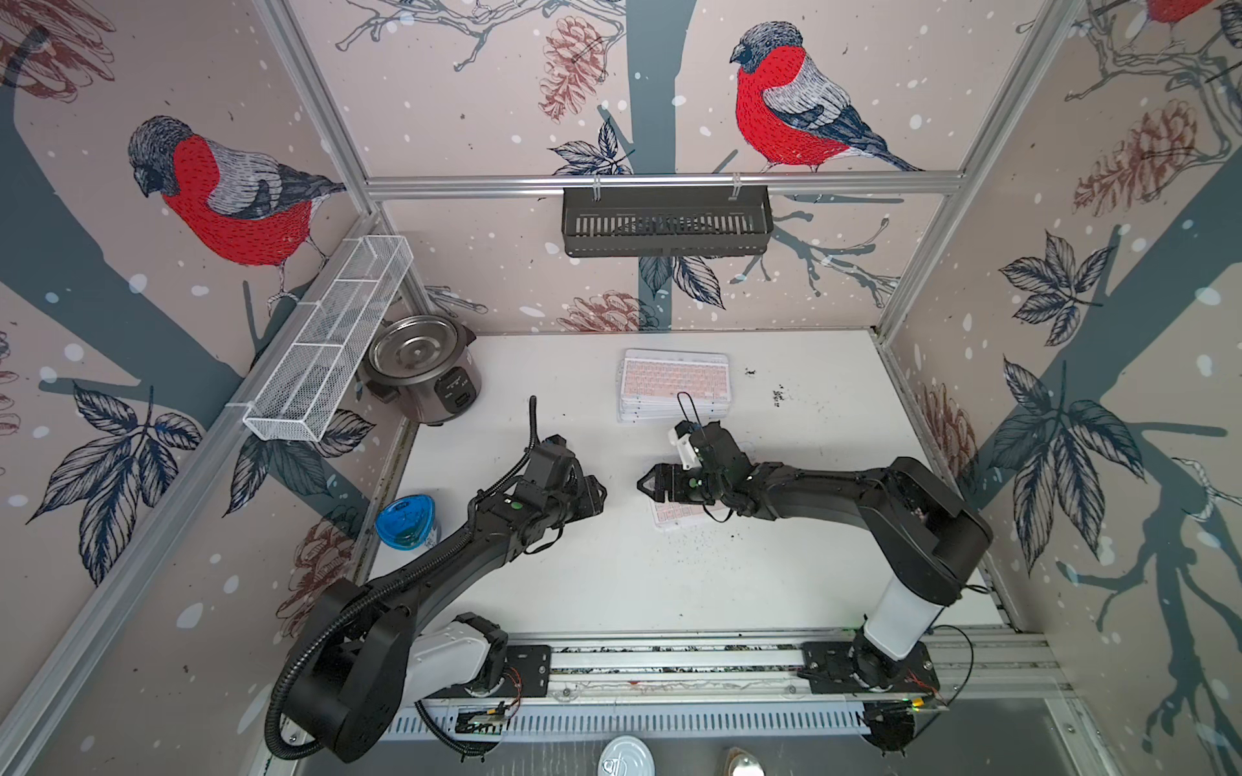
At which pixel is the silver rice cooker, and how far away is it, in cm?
(423, 363), 100.6 cm
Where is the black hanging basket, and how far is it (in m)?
(597, 222), 0.957 m
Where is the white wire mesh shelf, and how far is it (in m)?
(319, 353), 0.773 m
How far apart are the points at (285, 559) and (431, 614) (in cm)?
46.8
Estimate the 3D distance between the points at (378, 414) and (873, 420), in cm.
108.0
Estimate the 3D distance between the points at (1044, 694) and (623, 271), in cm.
108.1
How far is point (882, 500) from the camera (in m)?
0.491
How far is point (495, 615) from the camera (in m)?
0.813
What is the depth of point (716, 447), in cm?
71.7
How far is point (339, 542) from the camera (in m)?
0.887
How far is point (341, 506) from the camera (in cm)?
90.1
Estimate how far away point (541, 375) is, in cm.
114.0
